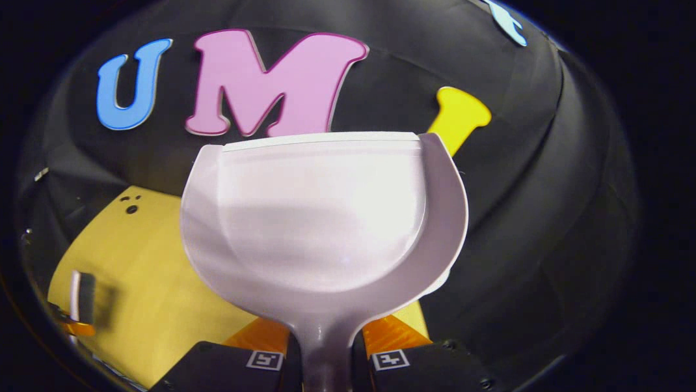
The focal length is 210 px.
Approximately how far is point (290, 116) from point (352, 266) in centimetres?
27.3

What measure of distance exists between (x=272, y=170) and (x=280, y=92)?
192 millimetres

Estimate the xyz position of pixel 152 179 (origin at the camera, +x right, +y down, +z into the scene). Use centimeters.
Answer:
(-50.8, -6.2, 36.3)

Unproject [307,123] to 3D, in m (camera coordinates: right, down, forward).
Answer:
(-0.063, -0.134, 0.312)

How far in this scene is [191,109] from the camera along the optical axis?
0.262 meters

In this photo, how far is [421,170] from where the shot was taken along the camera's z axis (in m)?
0.166

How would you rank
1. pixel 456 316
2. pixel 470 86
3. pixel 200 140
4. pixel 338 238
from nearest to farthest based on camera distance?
1. pixel 338 238
2. pixel 470 86
3. pixel 200 140
4. pixel 456 316

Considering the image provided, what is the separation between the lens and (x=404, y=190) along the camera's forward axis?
0.163 metres

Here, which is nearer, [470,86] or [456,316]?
[470,86]

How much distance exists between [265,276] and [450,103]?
0.362 meters

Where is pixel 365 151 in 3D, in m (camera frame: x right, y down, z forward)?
(0.015, -0.043, 0.171)

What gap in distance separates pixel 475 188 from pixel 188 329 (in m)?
0.690

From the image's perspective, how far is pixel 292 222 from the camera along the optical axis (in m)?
0.156

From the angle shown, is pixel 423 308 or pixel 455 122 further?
pixel 423 308

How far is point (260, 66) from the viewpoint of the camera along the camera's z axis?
0.234m

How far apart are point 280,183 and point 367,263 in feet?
0.328

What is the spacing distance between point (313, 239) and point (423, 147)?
5.02 inches

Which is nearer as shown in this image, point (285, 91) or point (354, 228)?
point (354, 228)

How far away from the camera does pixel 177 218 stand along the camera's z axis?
1.599 feet

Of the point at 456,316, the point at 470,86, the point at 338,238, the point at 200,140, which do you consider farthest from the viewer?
the point at 456,316

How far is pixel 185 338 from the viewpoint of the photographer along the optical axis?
0.222 metres

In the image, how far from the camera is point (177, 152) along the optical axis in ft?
1.046

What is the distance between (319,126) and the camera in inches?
12.46
